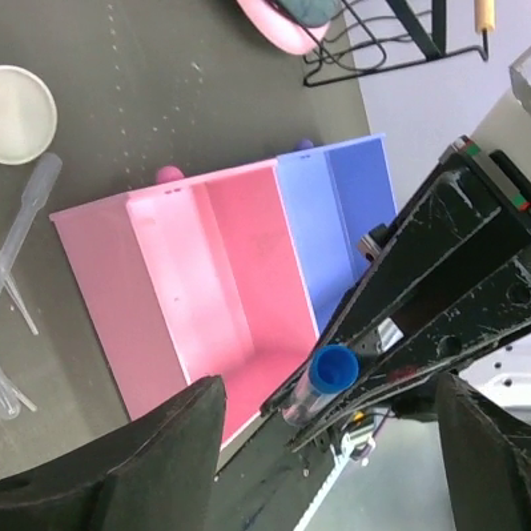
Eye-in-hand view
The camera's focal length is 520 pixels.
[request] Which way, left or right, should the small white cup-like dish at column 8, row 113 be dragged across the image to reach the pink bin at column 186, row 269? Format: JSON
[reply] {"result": "right"}
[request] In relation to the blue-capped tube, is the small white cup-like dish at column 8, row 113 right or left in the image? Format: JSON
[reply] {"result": "left"}
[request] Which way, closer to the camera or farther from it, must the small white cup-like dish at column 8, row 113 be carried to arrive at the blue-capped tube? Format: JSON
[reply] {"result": "closer"}
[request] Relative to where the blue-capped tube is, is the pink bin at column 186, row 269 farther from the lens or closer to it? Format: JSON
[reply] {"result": "farther"}
